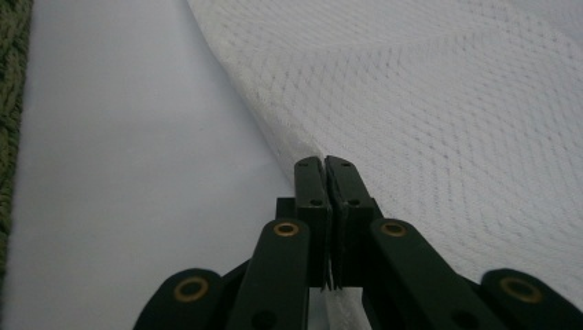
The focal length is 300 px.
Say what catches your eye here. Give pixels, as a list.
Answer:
- mesh [425,124]

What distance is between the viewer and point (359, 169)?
0.11m

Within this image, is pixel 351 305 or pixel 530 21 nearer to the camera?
pixel 351 305

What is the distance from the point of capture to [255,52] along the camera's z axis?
15.4cm

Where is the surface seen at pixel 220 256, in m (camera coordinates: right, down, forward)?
(-0.025, 0.032, 0.105)

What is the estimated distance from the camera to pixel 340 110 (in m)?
0.13

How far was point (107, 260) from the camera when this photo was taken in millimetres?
103

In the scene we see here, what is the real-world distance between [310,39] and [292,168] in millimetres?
93

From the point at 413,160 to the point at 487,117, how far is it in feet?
0.20

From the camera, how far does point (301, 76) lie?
0.473 ft

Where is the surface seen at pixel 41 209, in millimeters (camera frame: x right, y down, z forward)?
(-94, 17, 111)

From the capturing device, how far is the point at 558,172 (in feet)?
0.43

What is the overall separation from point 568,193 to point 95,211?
190 mm

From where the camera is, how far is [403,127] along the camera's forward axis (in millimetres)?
128

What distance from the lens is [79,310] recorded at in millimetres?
95

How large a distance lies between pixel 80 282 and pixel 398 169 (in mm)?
118

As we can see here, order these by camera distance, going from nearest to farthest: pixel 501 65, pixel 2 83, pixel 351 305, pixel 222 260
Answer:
1. pixel 351 305
2. pixel 222 260
3. pixel 2 83
4. pixel 501 65

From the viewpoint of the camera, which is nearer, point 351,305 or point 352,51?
point 351,305
